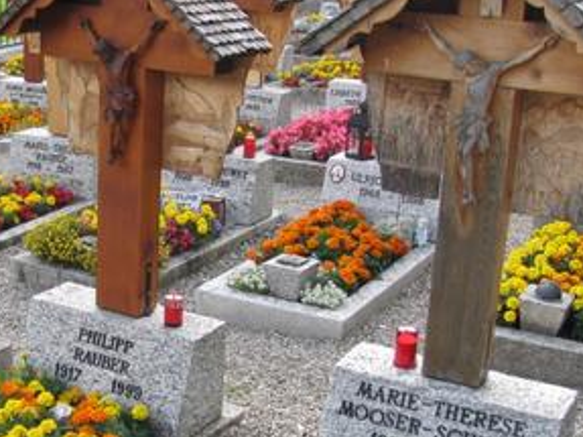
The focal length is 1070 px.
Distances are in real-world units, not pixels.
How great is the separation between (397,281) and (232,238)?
7.10 feet

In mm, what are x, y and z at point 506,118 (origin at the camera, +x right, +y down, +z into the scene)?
(1170, -543, 6050)

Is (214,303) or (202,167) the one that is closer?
(202,167)

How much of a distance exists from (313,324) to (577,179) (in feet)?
12.9

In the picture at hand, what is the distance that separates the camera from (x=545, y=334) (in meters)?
9.12

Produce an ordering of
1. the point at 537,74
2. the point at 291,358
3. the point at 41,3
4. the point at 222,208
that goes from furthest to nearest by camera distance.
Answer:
1. the point at 222,208
2. the point at 291,358
3. the point at 41,3
4. the point at 537,74

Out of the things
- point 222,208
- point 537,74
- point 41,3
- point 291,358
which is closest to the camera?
point 537,74

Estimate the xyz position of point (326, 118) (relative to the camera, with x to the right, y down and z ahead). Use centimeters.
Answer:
(49, -147, 1599)

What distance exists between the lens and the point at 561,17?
557 cm

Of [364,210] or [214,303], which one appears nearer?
[214,303]

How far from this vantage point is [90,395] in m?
7.25

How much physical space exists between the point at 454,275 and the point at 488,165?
687 millimetres

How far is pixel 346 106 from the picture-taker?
56.2 feet

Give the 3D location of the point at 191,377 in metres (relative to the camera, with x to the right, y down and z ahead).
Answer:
(-0.68, 1.08, 7.21)

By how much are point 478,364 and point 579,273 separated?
405 cm

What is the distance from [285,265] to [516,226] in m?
4.26

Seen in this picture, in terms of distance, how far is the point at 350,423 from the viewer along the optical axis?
660 cm

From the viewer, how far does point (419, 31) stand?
6121mm

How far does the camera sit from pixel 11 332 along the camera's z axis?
9408 millimetres

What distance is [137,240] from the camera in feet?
23.6

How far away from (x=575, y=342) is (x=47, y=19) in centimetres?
501

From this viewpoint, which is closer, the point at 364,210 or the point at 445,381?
the point at 445,381

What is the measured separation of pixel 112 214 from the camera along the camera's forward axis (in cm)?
727
